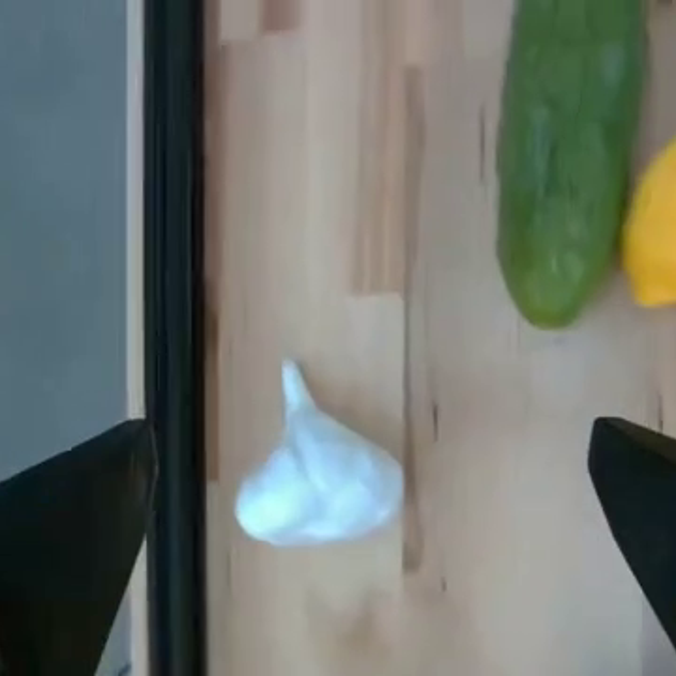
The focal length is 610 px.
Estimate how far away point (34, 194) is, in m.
1.447
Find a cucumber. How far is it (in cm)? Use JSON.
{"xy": [577, 53], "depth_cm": 18.3}
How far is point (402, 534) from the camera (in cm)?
24.7
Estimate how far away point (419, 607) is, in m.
0.245
